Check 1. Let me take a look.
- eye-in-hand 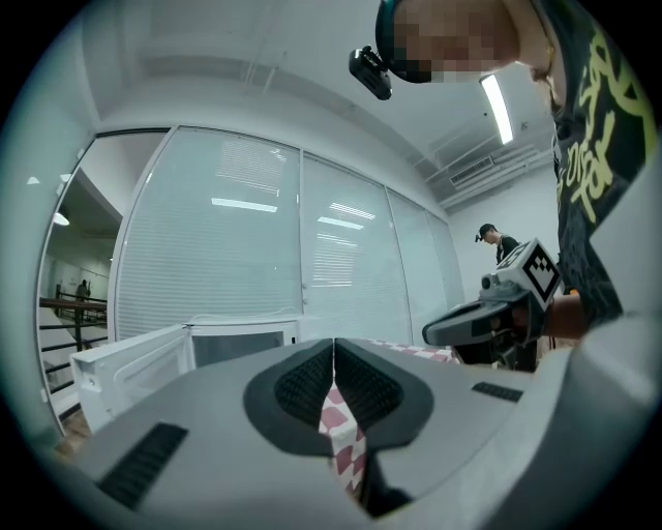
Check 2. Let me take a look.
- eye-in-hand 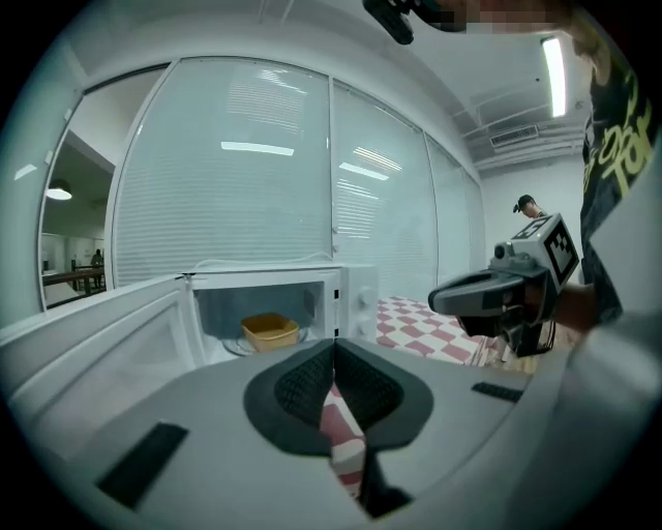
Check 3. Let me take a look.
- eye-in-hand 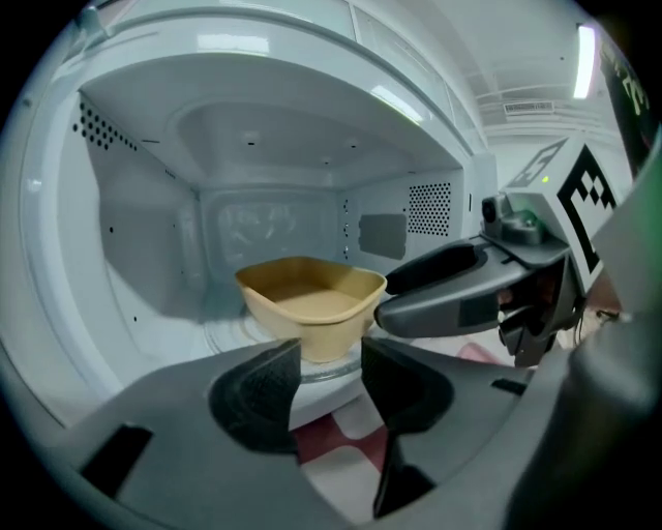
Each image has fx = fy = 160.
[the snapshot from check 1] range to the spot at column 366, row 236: 1.28 m
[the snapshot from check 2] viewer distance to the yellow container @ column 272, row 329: 0.43 m
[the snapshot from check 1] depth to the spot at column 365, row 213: 1.36 m
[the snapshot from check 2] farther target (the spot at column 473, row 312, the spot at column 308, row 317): the spot at column 308, row 317
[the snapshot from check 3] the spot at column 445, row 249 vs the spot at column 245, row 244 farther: the spot at column 245, row 244
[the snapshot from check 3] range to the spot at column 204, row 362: 0.04 m
